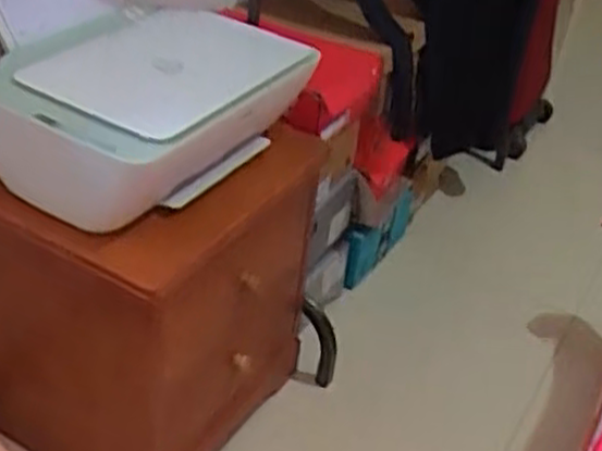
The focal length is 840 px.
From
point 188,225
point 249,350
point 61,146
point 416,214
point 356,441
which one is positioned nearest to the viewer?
point 61,146

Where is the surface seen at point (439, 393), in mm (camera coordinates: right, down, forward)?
(260, 317, 1586)

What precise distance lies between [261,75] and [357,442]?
70.5cm

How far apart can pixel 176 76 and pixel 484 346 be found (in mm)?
877

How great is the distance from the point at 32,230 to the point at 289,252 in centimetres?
39.4

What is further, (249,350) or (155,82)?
(249,350)

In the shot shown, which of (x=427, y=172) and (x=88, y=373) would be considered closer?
(x=88, y=373)

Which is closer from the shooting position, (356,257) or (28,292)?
(28,292)

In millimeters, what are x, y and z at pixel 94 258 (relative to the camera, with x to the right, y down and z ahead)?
(-255, 40, 1047)

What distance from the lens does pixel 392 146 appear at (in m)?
1.630

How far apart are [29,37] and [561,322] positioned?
3.898ft

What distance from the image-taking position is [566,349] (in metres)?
1.656

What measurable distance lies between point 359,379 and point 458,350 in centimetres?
22.8

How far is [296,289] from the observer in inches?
55.88

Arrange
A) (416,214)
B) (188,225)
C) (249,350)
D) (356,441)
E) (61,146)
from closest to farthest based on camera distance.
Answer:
(61,146)
(188,225)
(249,350)
(356,441)
(416,214)

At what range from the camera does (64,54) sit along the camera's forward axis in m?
1.119

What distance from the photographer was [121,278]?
1027 mm

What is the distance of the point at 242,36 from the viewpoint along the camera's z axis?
1.231m

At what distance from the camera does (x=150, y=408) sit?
1136 millimetres

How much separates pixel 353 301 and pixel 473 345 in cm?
26.1

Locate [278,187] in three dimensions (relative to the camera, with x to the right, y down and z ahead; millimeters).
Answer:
(-30, -50, 1111)

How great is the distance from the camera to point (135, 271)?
3.373ft

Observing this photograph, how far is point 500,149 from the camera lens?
2.031m
